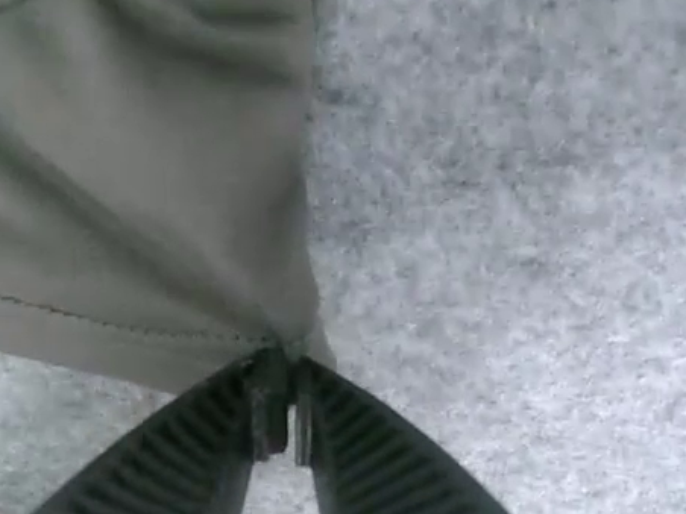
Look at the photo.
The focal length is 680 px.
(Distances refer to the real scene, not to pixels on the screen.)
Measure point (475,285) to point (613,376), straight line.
45 mm.

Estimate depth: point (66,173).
140 mm.

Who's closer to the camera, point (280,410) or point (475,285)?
Point (280,410).

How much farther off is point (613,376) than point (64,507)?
90 mm.

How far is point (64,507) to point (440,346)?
105 mm.

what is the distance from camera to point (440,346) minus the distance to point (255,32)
42 mm.

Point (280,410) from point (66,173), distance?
66 mm.

